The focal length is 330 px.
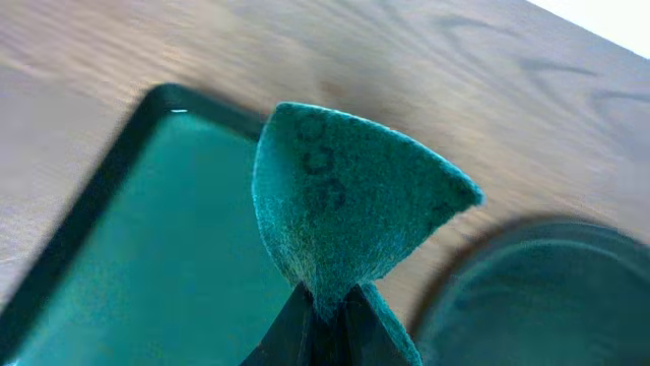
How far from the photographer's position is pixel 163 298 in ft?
0.839

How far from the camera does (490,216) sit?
32.8 centimetres

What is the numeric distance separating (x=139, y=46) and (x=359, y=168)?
31.9cm

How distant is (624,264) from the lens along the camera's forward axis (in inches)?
12.97

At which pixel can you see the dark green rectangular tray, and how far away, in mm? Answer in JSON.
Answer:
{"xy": [152, 265], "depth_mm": 260}

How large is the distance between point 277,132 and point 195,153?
0.220 m

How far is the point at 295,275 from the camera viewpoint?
9.3cm

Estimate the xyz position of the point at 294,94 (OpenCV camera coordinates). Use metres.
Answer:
(-0.033, -0.089, 0.326)

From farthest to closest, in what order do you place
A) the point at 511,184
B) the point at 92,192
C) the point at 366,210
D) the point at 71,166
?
1. the point at 511,184
2. the point at 71,166
3. the point at 92,192
4. the point at 366,210

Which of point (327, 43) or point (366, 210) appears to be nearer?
point (366, 210)

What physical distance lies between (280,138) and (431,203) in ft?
0.146

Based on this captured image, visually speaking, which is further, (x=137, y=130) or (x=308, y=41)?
(x=308, y=41)

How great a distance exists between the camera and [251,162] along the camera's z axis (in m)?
0.295

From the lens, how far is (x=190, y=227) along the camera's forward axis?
27.3cm

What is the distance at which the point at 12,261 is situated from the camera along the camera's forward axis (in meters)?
0.247

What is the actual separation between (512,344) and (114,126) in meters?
0.403

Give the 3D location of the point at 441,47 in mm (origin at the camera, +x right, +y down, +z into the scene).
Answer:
(130, -156, 375)

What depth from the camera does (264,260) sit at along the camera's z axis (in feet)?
0.905
